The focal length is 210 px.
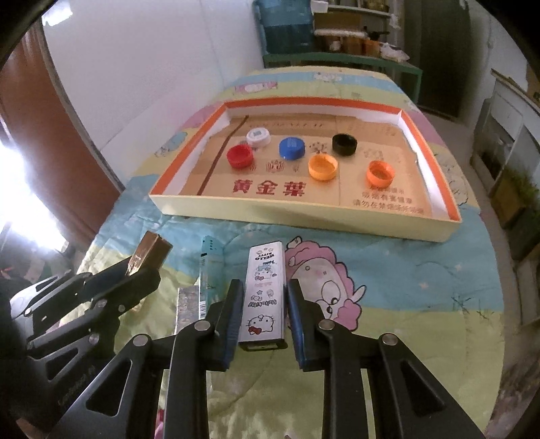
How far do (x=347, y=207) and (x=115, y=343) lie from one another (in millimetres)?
235

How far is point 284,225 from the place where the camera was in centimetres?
18.0

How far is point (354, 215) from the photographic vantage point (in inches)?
5.79

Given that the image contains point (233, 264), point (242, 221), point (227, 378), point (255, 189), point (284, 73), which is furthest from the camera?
point (284, 73)

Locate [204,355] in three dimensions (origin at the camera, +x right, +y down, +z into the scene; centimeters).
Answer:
(-2.3, 4.6, 6.5)

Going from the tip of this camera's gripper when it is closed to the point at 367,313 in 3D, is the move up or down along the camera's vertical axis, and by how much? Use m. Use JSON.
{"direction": "down", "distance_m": 0.023}

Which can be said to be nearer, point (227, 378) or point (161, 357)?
point (161, 357)

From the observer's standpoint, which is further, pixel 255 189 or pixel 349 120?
pixel 349 120

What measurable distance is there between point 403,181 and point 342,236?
10.8 centimetres

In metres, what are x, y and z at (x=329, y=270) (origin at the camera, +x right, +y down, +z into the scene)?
(0.047, 0.029, 0.149)

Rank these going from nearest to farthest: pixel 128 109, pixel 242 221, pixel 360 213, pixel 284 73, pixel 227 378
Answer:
pixel 227 378 < pixel 360 213 < pixel 242 221 < pixel 128 109 < pixel 284 73

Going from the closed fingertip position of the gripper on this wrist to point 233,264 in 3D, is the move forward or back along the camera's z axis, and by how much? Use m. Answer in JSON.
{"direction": "forward", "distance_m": 0.040}

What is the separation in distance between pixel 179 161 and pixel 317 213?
0.176 m

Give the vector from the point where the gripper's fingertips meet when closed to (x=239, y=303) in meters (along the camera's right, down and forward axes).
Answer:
(-0.015, 0.001, -0.025)

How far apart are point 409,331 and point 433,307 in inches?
1.21

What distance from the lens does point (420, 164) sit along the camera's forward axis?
194mm

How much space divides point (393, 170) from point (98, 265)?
352mm

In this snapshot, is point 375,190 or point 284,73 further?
point 284,73

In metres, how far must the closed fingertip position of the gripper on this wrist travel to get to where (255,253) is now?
0.027

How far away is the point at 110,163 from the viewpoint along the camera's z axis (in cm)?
23.7

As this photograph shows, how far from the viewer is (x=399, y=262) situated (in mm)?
144

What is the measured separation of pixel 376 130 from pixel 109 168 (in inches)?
15.66

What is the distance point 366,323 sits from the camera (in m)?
0.125

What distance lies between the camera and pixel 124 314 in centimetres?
15.2

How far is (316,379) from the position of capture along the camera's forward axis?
109 millimetres

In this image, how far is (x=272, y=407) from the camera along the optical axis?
0.102 metres

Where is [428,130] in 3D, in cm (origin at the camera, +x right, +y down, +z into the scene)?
(28.7, -17.8, 25.2)
